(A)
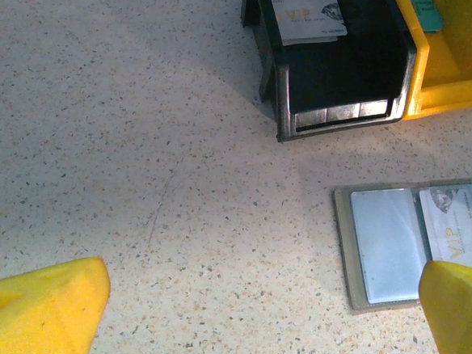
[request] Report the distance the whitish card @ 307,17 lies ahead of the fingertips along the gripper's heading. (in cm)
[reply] 30.1 centimeters
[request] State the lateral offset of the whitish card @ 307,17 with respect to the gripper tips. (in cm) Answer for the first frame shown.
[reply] Right 4.5 centimeters
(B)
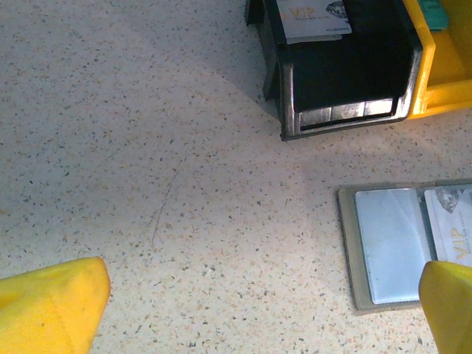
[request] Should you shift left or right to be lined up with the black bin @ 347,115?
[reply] Right
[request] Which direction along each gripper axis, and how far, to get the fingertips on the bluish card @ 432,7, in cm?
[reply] Right 19.3 centimeters, up 6.8 centimeters, forward 33.7 centimeters
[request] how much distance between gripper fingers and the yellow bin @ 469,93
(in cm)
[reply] 29.5 centimeters
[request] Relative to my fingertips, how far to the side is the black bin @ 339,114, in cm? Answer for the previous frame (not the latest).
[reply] Right 6.6 centimeters
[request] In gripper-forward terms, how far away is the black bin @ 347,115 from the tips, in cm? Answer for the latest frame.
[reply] 19.6 centimeters
